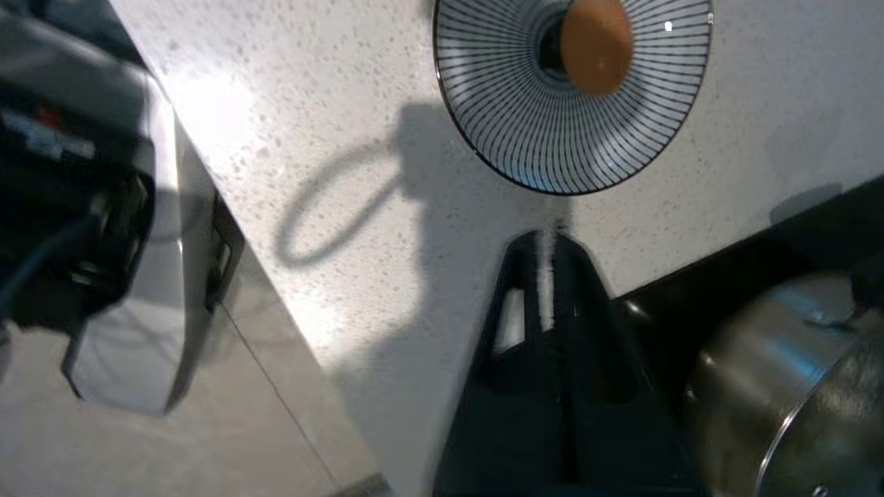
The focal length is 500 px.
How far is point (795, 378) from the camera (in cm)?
35.4
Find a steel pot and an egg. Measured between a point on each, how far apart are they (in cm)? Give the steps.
Steel pot: pixel (802, 360), depth ≈ 35.8 cm
Egg: pixel (595, 39), depth ≈ 29.2 cm
Gap across the image ≈ 25.8 cm
Depth gap = 35.8 - 29.2 = 6.6 cm
Straight-line distance = √(gap across the image² + depth gap²) = √(25.8² + 6.6²) = 26.6 cm
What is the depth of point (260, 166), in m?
0.292
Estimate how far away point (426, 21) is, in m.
0.293
